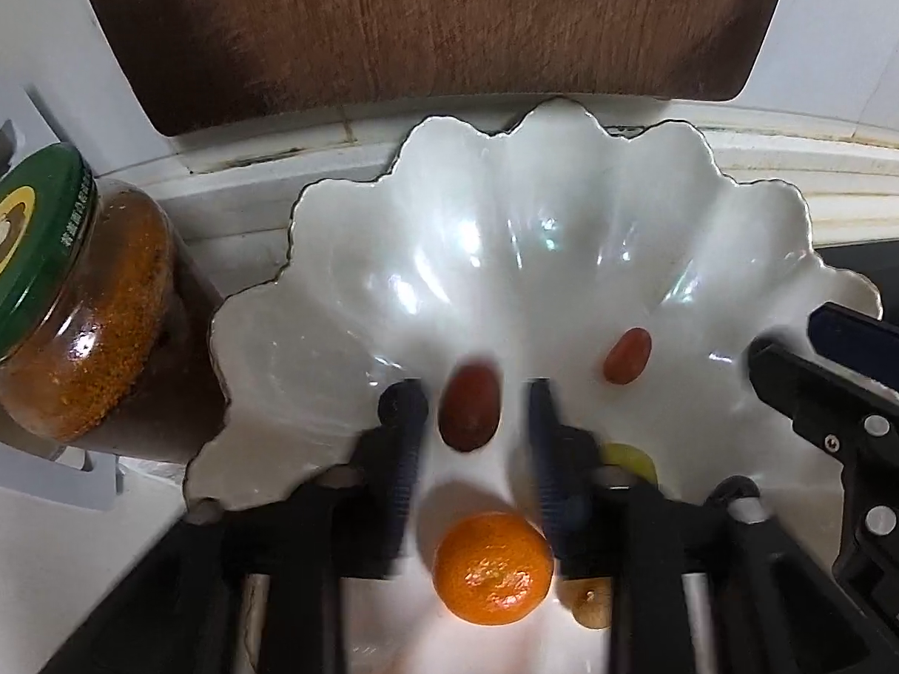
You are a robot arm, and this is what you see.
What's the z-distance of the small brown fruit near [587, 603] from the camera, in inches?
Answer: The camera is 5 inches from the small brown fruit near [587, 603].
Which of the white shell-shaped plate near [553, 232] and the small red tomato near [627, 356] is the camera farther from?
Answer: It's the white shell-shaped plate.
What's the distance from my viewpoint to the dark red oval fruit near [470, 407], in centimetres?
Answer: 12 centimetres, roughly.
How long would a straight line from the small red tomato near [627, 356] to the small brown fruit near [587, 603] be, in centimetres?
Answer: Close to 11 centimetres.
